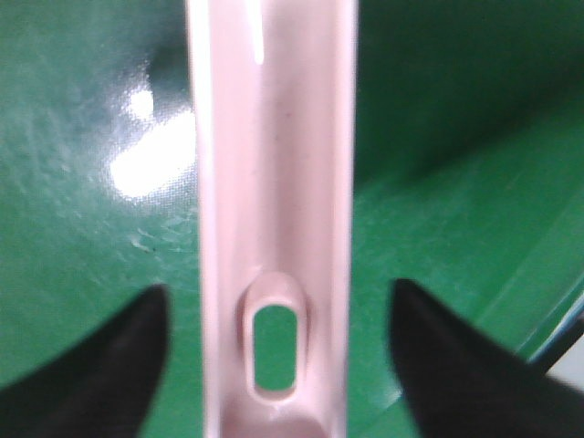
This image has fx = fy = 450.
Say the depth of the surface at (516, 43). [cm] Number only.
15.2
Camera distance of the surface at (560, 185) in cm? Number only.
17.3
Seen from the camera, which is farther off, the surface at (398, 310) or the surface at (406, 120)?
surface at (406, 120)
The surface at (466, 365) is how far from the camera in cm? Number only.
7.7
Distance of the surface at (51, 422) from the lens in cm? Number only.
6.0
Would you say the surface at (471, 379) lies more than 4cm from where the camera is?
yes
Calculate the distance from the surface at (466, 365) to the surface at (471, 379). [cm] Number only.
0.3
Give the 3D distance separating the surface at (398, 310) and the surface at (560, 185). [cm] Number only.
10.5
